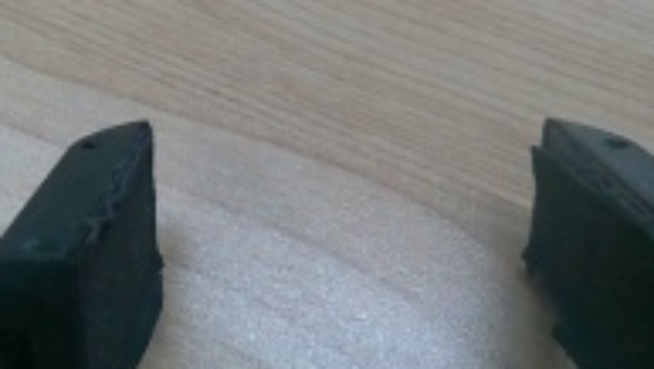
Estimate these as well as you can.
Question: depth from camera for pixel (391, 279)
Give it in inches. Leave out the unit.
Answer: 4.4

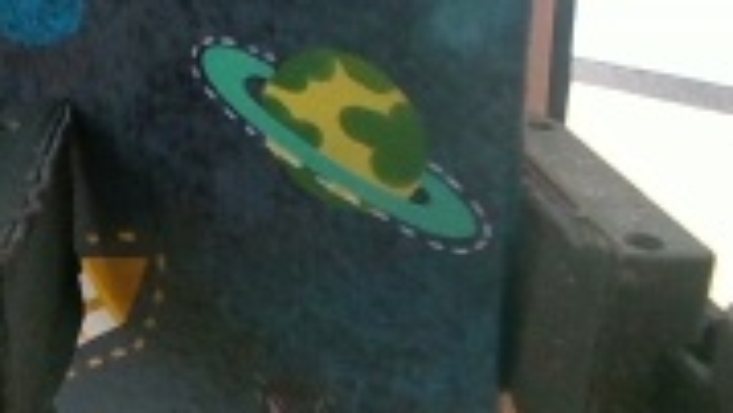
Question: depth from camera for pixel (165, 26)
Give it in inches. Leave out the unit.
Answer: 3.3

